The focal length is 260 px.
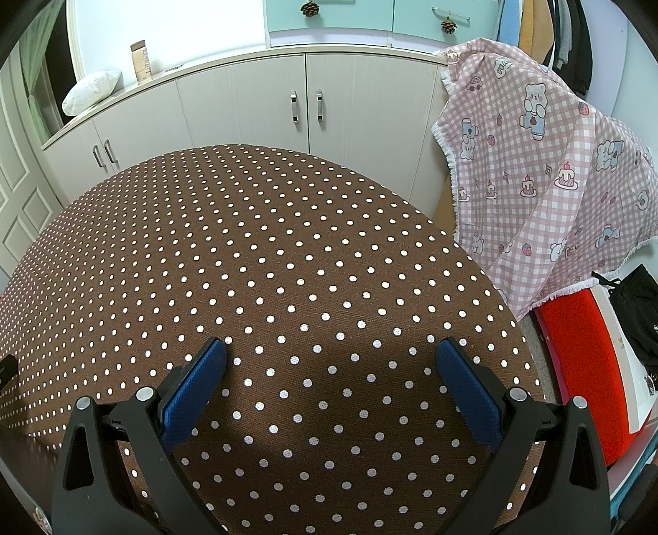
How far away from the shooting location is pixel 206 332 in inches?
4.58

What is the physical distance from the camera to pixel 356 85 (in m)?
0.583

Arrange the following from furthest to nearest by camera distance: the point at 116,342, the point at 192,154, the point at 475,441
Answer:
the point at 192,154 > the point at 116,342 > the point at 475,441

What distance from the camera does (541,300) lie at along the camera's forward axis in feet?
1.848

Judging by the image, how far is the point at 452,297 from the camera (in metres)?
0.125

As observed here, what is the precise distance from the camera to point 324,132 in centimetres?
70.1

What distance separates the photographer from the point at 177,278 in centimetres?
13.6

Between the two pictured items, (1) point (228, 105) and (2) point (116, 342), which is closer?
(2) point (116, 342)

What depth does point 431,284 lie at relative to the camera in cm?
13.0

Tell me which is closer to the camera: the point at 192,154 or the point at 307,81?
the point at 192,154

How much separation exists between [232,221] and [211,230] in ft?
0.051

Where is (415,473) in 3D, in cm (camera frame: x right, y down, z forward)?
(3.5, 8.3, 7.6)

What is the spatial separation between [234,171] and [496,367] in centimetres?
23.0

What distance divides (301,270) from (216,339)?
58 millimetres

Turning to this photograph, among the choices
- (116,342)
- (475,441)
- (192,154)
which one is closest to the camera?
(475,441)

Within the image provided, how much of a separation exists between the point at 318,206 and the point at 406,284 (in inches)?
3.10

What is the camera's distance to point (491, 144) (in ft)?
1.721

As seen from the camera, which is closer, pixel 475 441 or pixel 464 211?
pixel 475 441

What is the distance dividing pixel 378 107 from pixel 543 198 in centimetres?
51.0

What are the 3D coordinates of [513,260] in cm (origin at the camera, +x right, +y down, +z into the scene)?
(38.8, -1.5, 44.2)

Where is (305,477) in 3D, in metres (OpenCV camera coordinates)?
(-0.010, 0.083, 0.077)

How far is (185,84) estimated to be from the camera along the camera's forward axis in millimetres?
510

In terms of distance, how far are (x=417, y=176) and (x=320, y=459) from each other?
90.5 cm
